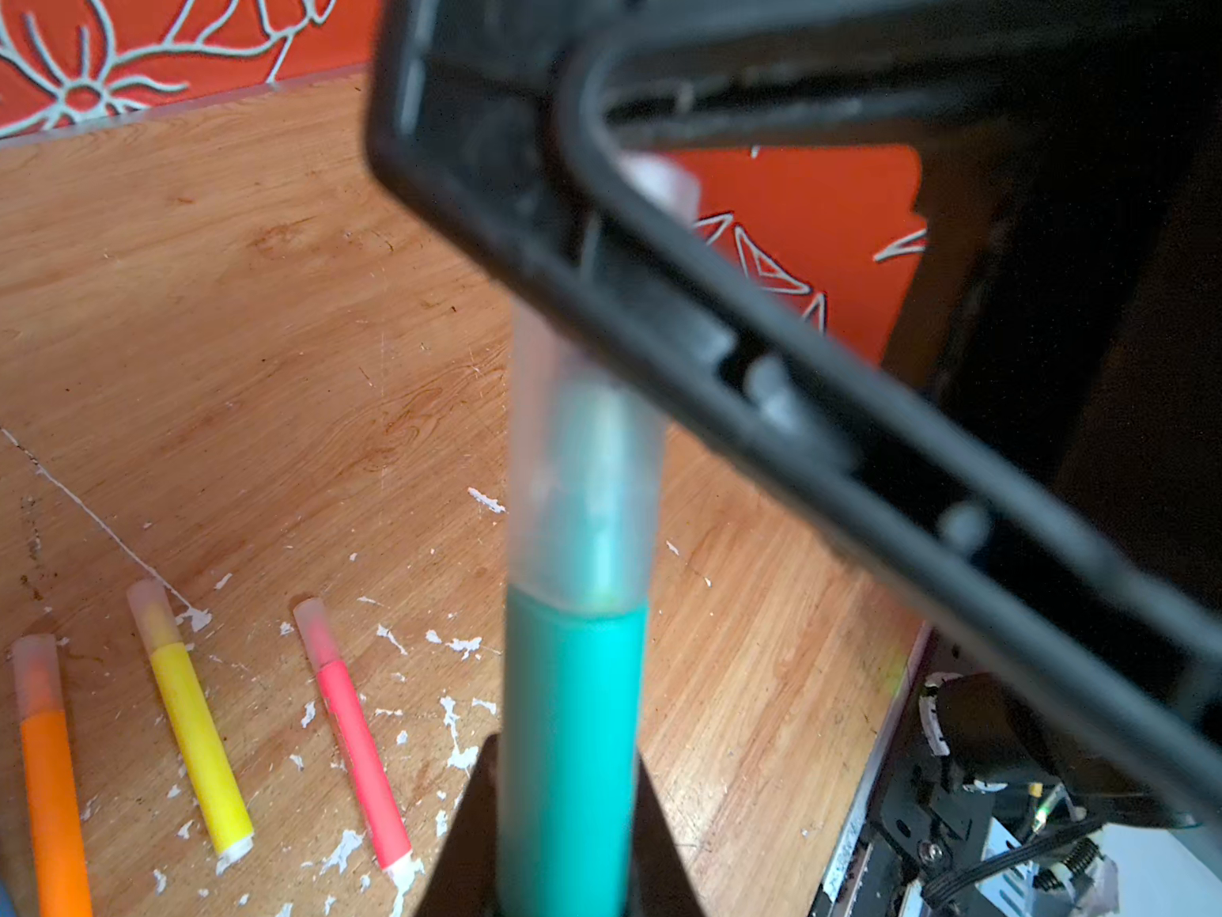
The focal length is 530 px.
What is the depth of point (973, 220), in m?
0.061
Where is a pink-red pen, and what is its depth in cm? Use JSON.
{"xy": [383, 816], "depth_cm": 26.0}
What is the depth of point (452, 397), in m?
0.397
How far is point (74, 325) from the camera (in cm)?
34.0
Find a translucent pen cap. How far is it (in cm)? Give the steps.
Pixel: (35, 650)
Edges: (32, 635), (41, 712)
Span in the image = √((41 - 32)² + (712 - 635)²) = 78 px
Real span ≈ 3.4 cm
Depth = focal length × real span / span in the image = 530 × 3.4 / 78 = 23.1 cm
